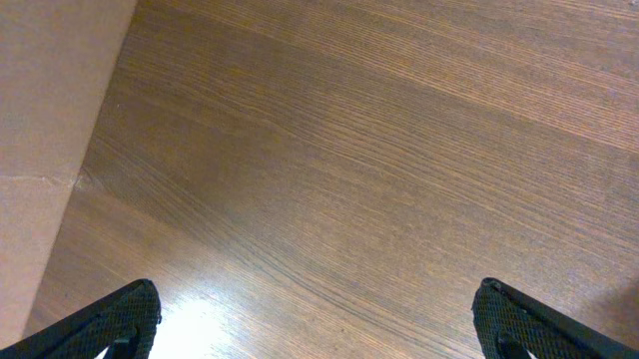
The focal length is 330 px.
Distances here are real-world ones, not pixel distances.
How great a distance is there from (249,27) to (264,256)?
0.29m

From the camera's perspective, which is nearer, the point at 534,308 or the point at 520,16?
the point at 534,308

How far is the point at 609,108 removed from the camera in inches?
12.38

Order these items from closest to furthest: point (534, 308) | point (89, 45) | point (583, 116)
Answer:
point (534, 308) → point (583, 116) → point (89, 45)

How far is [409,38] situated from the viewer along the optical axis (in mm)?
365

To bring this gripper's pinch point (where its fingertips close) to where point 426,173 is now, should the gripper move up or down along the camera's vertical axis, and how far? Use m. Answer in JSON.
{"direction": "up", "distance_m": 0.042}

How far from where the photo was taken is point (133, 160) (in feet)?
1.50

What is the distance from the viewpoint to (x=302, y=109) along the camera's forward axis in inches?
15.54

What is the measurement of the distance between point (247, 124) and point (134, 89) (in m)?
0.19

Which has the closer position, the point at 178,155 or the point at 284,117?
the point at 284,117

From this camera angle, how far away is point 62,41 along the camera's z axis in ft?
1.32

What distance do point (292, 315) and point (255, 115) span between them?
0.823 ft

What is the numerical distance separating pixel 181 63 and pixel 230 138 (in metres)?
0.13

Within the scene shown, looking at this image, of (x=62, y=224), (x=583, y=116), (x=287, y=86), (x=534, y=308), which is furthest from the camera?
(x=62, y=224)

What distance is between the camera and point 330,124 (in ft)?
1.26

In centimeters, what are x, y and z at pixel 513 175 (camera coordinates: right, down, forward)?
(20.0, -0.6, 33.4)

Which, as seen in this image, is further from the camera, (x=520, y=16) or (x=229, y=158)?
(x=229, y=158)

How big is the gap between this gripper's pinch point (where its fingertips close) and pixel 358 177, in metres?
0.28

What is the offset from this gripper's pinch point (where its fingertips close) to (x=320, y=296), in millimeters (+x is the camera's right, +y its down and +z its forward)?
(1, 103, 285)

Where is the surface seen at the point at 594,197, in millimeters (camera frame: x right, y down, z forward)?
(269, 17, 315)

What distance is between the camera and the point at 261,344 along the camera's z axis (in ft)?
1.30

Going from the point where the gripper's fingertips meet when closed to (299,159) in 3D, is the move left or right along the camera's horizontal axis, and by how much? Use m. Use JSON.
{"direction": "left", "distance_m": 0.026}

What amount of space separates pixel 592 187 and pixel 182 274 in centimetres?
48.1

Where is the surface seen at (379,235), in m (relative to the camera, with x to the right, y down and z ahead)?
(0.066, 0.063, 0.365)

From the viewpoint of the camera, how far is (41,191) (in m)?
0.45

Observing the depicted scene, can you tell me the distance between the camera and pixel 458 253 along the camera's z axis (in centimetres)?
34.4

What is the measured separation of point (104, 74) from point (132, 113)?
0.236ft
